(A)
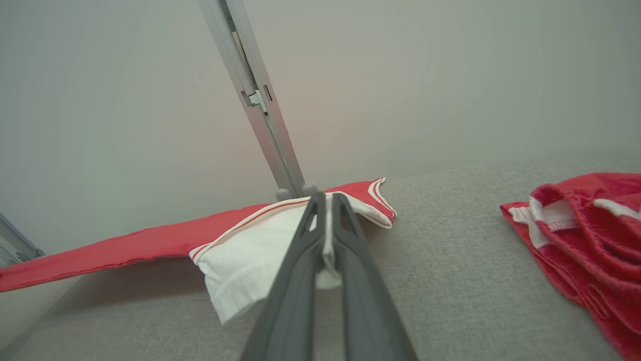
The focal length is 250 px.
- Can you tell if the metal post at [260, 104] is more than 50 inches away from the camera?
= No.
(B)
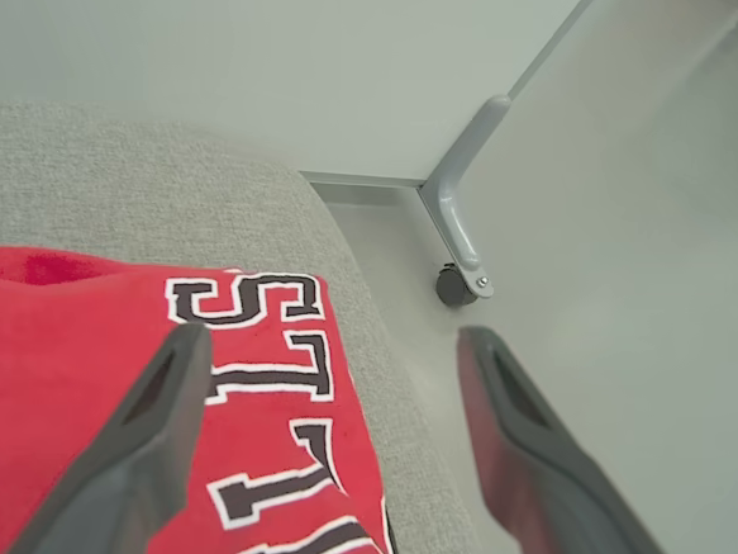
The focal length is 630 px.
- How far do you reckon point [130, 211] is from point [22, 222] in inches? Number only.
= 1.9
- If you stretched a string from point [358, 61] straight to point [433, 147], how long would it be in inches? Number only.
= 8.7
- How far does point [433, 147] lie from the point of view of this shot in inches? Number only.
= 35.0
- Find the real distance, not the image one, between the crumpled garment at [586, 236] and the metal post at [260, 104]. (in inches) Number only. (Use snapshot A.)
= 22.1
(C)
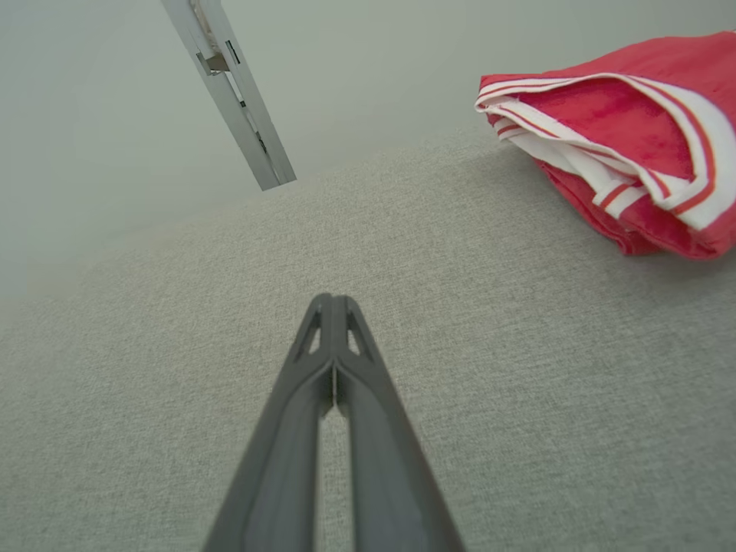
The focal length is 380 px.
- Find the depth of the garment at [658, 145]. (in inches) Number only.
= 8.0
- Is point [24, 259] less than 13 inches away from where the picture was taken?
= No.
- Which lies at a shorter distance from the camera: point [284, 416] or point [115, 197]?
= point [284, 416]
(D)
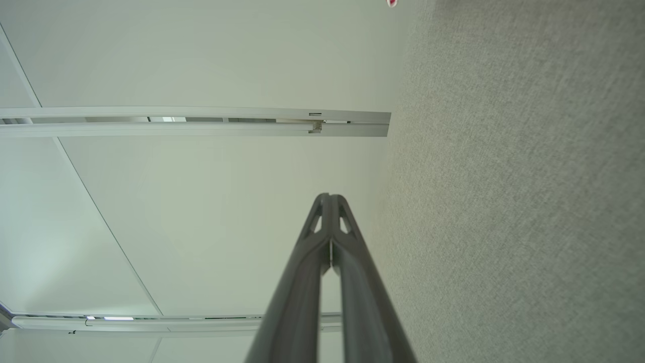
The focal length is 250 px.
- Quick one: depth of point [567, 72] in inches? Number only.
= 4.6
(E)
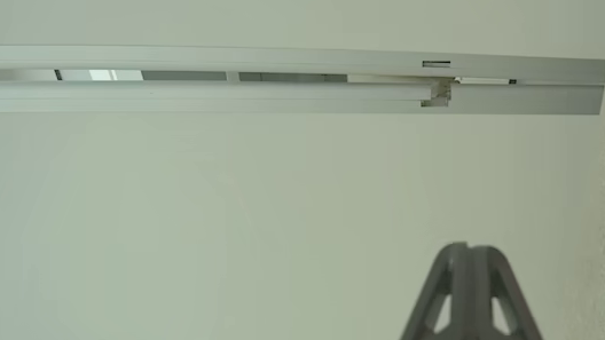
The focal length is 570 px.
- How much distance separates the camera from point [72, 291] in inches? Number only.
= 35.4
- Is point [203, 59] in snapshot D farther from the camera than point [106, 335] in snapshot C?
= Yes.
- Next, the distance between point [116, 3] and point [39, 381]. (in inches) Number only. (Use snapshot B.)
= 19.4
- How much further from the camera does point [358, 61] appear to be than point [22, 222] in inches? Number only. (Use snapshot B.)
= 18.3
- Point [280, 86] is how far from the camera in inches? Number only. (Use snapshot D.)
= 25.0
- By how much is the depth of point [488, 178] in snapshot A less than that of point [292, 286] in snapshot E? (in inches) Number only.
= 21.7
